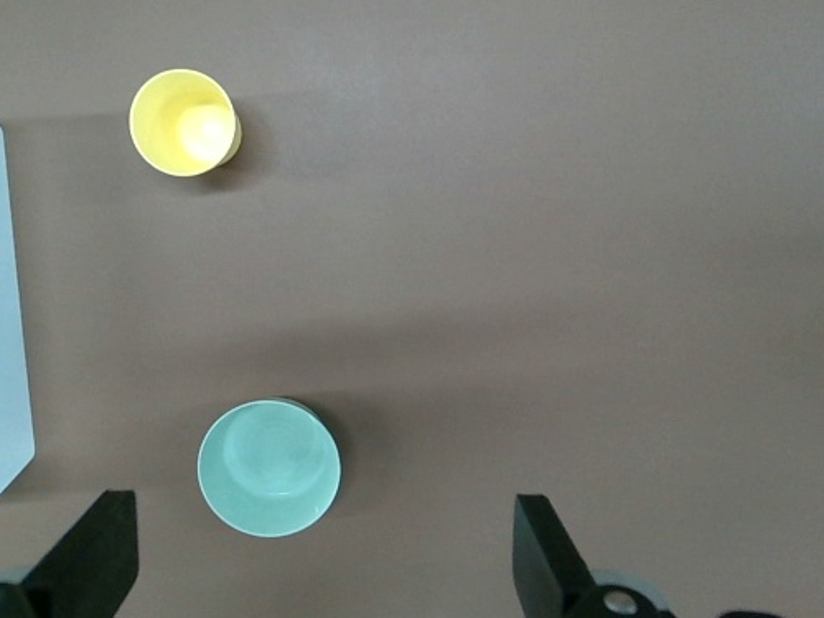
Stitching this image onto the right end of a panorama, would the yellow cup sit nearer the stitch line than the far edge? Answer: yes
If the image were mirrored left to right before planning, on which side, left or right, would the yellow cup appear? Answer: right
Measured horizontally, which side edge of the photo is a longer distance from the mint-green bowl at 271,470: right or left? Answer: right
